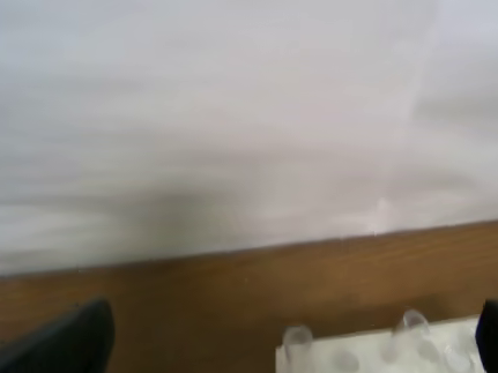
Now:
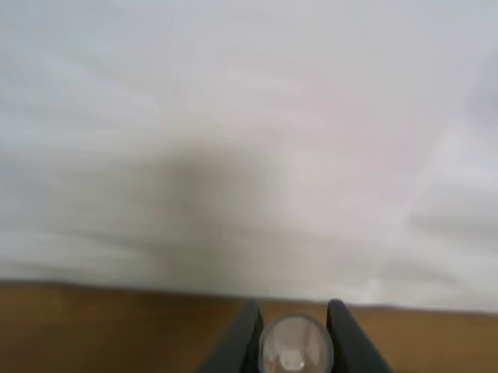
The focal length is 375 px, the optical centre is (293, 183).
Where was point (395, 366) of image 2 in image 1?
[422, 290]
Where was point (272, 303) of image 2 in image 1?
[267, 251]
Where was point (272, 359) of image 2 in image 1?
moved
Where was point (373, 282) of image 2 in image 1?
[381, 203]
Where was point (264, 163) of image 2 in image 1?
[225, 56]
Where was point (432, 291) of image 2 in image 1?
[447, 203]
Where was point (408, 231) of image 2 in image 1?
[412, 128]
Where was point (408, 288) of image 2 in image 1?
[420, 203]
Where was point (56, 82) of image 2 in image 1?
out of view
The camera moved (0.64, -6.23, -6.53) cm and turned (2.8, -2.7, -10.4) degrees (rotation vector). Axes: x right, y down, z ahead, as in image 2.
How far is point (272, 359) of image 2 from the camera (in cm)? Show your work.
Same point in image 1: it moved, so can't triangulate
Estimated depth ≈ 7.6 cm
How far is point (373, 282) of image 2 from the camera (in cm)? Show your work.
Same point in image 1: (381, 203)
Lens distortion: small
Corrected for the turn = (381, 203) rotated by (-2.8, 2.7, 10.4) degrees = (393, 239)
Shift in y = 239 - 282 = -43 px
Pixels from centre = 239 - 183 = 56 px
Depth = (focal length * move down - pixels from centre * move ahead) / shift = (375 * (-6.23) - 56 * (-6.53)) / (-43) = (-2336.25 - (-365.68)) / (-43) = -1970.57 / (-43) = 45.8 cm
